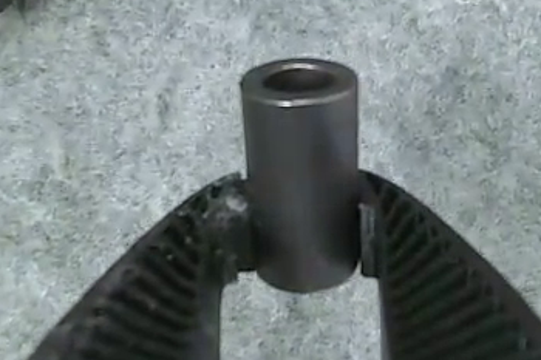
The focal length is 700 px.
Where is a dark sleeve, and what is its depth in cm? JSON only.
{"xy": [302, 176], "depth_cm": 11.1}
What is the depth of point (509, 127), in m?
0.216
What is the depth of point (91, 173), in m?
0.188
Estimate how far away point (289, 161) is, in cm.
10.9
